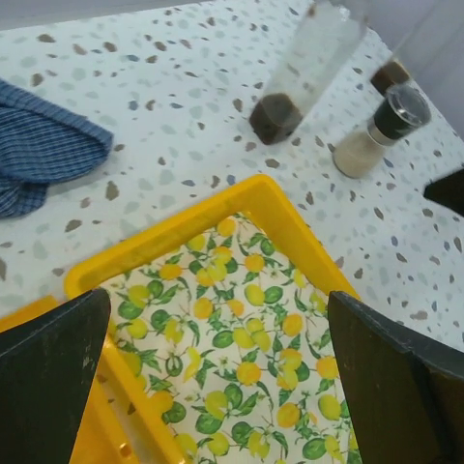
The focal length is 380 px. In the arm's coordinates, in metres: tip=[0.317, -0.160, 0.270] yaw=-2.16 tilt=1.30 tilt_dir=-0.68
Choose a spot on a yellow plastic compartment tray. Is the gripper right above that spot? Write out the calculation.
Yellow plastic compartment tray: pixel (256, 197)
Going straight down, the gripper lands at: (151, 365)
Gap right in the image ~ 0.100 m
Gap up in the image ~ 0.185 m
Image right, in the arm's axes = (cos(yaw), sin(yaw)) = (cos(-2.16), sin(-2.16)) = (-0.556, -0.831)
Image up, in the arm's axes = (-sin(yaw), cos(yaw)) = (0.831, -0.556)
Move = gap right * image right + gap up * image up = 0.100 * (-0.556, -0.831) + 0.185 * (0.831, -0.556) = (0.098, -0.186) m
Goal = tip + move = (0.317, -0.160) + (0.098, -0.186) = (0.415, -0.346) m
Distance to move = sqrt(0.098**2 + (-0.186)**2) = 0.210 m
Lined up (within 0.02 m)? 0.210 >= 0.02, so no
